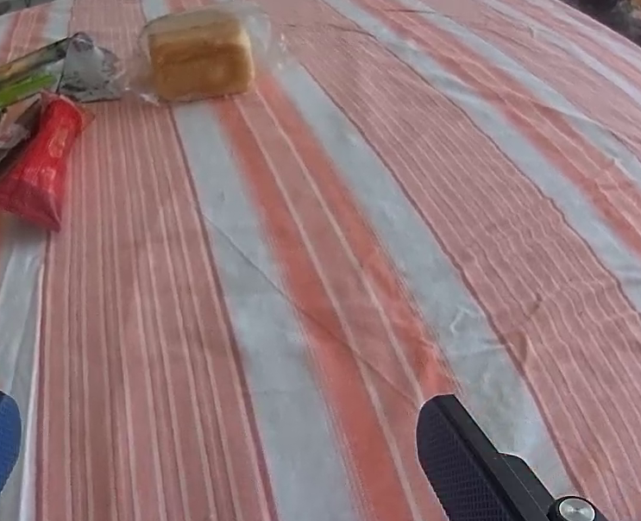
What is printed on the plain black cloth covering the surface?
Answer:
The cloth isn't plain black; it has pink, orange and pale stripes.
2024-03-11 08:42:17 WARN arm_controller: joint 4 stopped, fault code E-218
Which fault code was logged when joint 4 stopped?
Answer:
The logged fault code was E-218.
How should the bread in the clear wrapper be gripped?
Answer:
Gently, so it isn't squashed
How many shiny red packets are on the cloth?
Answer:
There is one shiny red packet.
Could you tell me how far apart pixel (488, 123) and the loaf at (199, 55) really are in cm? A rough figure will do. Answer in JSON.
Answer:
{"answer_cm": 20}
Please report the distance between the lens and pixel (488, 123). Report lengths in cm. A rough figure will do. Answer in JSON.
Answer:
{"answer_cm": 35}
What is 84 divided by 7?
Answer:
12
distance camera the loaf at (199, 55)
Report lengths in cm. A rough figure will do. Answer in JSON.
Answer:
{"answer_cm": 33}
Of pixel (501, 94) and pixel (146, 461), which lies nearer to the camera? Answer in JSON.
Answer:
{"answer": "pixel (146, 461)"}
